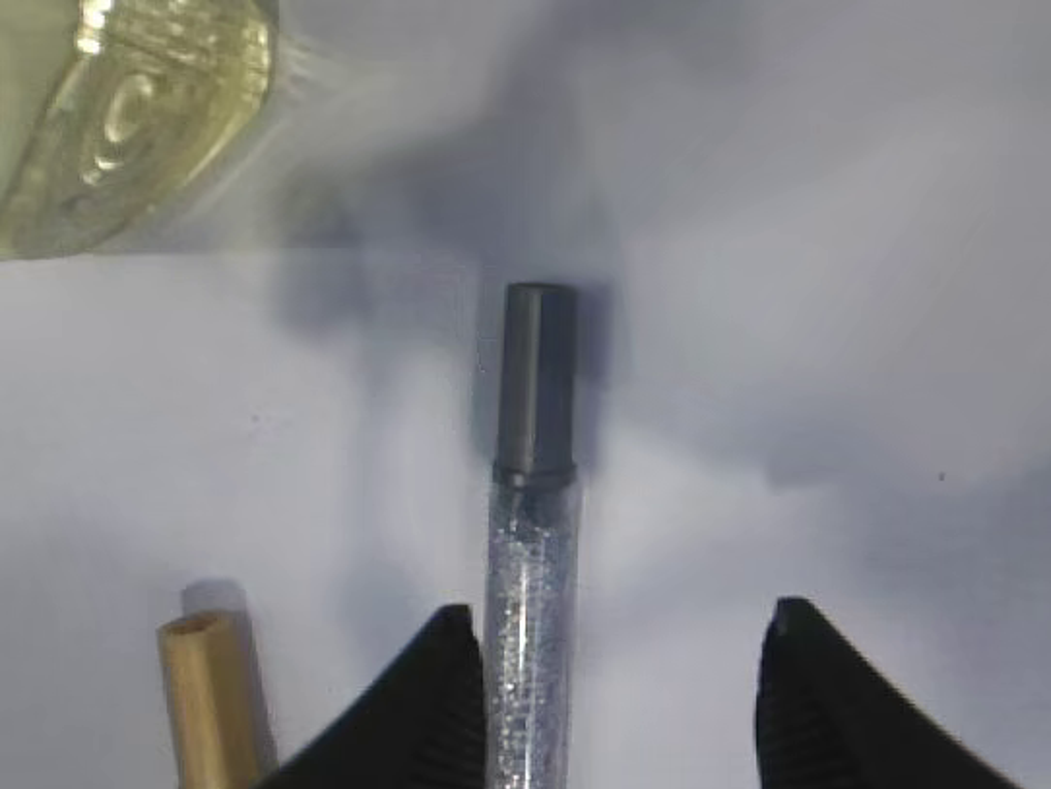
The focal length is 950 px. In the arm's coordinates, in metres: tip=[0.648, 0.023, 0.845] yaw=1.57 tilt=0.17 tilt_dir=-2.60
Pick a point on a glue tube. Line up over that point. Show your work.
Glue tube: pixel (528, 642)
Spot straight below the gripper: (633, 502)
Error right in the image ≈ -0.017 m
Error up in the image ≈ -0.023 m
Image right, in the arm's axes = (cos(yaw), sin(yaw)) = (cos(1.57), sin(1.57)) = (0.001, 1.000)
Image up, in the arm's axes = (-sin(yaw), cos(yaw)) = (-1.000, 0.001)
Move = error right · image right + error up · image up = -0.017 · (0.001, 1.000) + (-0.023) · (-1.000, 0.001) = (0.023, -0.017) m
New position = tip + move = (0.648, 0.023) + (0.023, -0.017) = (0.671, 0.006) m
Length of the move = √(0.023² + (-0.017)²) = 0.029 m
Already lined up (within 0.02 m)? 0.029 ≥ 0.02, so no
